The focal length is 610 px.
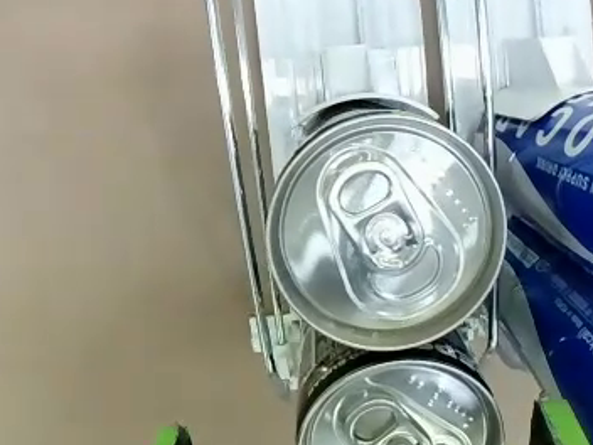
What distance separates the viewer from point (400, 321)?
5.22 inches

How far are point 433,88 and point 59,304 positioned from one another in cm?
19.2

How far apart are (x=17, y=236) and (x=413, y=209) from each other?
8.03 inches

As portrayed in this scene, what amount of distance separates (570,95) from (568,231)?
0.182 ft

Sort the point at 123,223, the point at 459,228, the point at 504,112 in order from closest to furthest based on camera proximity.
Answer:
the point at 459,228 < the point at 504,112 < the point at 123,223

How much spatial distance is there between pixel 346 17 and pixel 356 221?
0.13 meters

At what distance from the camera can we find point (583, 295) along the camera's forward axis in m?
0.17

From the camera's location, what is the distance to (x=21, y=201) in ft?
0.84

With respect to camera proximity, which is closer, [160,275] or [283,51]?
[283,51]

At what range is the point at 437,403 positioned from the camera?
141 millimetres

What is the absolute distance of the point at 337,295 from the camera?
5.20 inches

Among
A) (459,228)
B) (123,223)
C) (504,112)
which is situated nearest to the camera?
(459,228)

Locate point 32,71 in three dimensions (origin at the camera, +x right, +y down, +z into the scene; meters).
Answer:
(-0.114, -0.066, 0.243)

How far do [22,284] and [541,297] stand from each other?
22.4cm

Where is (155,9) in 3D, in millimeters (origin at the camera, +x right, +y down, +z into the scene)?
(-58, -87, 236)

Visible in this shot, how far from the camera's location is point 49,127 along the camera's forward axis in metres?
0.25

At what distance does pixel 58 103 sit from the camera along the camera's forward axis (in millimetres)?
246

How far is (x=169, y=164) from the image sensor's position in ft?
0.83

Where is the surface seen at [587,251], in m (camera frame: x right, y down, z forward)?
(0.070, 0.007, 0.136)

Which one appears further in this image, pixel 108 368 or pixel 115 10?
pixel 108 368

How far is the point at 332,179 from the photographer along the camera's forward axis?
0.13m

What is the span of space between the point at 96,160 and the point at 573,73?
0.632 ft

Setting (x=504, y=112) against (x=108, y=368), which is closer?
(x=504, y=112)
